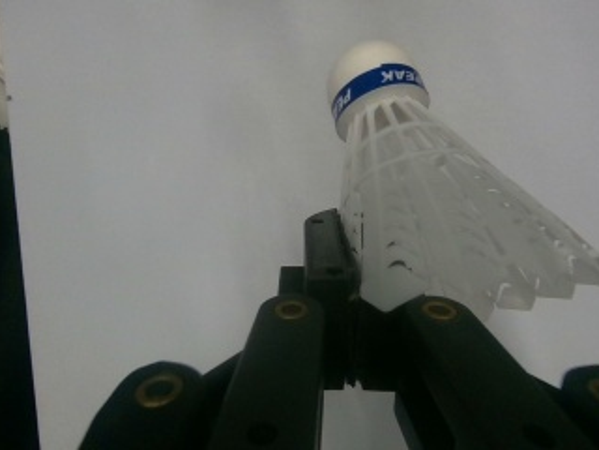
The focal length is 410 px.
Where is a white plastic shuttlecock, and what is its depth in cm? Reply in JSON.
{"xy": [453, 237], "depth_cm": 7.4}
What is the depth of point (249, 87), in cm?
19.5
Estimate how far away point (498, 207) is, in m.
0.071
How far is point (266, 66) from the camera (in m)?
0.198
